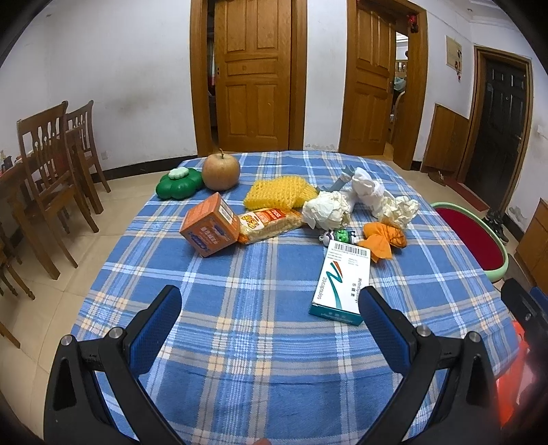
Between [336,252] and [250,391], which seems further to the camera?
[336,252]

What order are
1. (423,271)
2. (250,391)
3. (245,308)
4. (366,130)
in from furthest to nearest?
(366,130) → (423,271) → (245,308) → (250,391)

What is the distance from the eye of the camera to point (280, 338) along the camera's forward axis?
0.16m

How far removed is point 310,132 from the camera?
1.77m

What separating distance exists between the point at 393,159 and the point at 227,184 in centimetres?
256.8

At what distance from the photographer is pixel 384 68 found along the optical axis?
1.63 meters

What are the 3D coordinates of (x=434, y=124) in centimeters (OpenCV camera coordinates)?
(184.5, -115.9, 163.3)

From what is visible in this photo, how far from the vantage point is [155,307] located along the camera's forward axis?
8.0cm

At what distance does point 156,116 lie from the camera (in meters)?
1.52

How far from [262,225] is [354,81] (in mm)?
1967

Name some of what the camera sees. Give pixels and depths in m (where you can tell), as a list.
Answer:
- green flower-shaped container [178,183]: 0.332 m
- white medicine box [343,286]: 0.178 m
- blue plaid table [260,342]: 0.154 m
- snack packet [271,224]: 0.254 m
- orange wrapper [384,240]: 0.226 m
- yellow mesh sponge [277,195]

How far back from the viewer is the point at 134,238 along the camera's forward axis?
0.25m

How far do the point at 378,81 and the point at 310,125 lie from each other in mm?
1098

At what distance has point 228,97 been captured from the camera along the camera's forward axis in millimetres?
1841

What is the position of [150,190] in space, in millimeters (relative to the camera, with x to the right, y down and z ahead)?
(-1027, -306, 1562)

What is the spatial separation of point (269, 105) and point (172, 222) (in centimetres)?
193.3

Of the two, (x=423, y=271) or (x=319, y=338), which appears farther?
(x=423, y=271)

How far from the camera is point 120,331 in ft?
0.19
